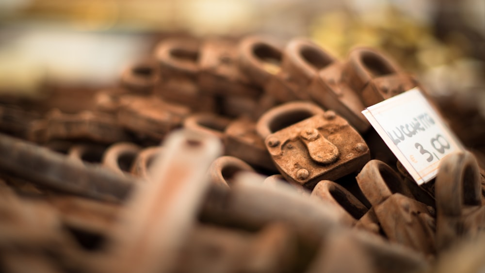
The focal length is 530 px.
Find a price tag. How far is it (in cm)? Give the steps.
Position in the image: (413, 133)
Edges: (385, 100), (438, 163)
Size in the image = sqrt((438 - 385)**2 + (163 - 100)**2) = 82 px
True size ~ 5.3 cm
Depth = focal length * true size / size in the image = 530 * 5.3 / 82 = 34.3 cm
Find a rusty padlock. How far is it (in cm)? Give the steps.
Position in the image: (311, 143)
Edges: (257, 123), (364, 163)
Size in the image = sqrt((364 - 257)**2 + (163 - 123)**2) = 114 px
True size ~ 7.6 cm
Depth = focal length * true size / size in the image = 530 * 7.6 / 114 = 35.3 cm
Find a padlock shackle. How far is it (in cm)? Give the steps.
Position in the image: (285, 116)
Edges: (256, 127), (316, 105)
Size in the image = sqrt((316 - 256)**2 + (127 - 105)**2) = 64 px
True size ~ 4.7 cm
Depth = focal length * true size / size in the image = 530 * 4.7 / 64 = 38.9 cm
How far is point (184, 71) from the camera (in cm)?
44.8
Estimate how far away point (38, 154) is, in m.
0.28
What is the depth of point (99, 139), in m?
0.43
